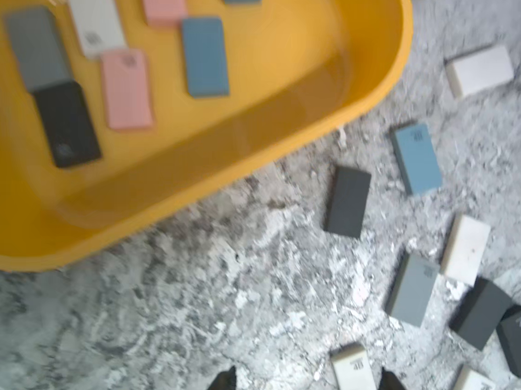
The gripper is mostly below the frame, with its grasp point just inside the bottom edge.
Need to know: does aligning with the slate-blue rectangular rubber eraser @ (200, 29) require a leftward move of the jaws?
yes
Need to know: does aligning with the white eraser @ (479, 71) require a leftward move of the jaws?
no
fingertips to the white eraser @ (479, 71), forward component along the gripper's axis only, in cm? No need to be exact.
18
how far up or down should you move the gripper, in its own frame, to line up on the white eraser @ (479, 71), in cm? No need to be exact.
up by 7
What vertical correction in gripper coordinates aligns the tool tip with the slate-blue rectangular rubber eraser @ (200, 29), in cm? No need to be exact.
up by 10
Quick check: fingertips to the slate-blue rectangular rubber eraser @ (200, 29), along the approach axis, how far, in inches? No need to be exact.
6
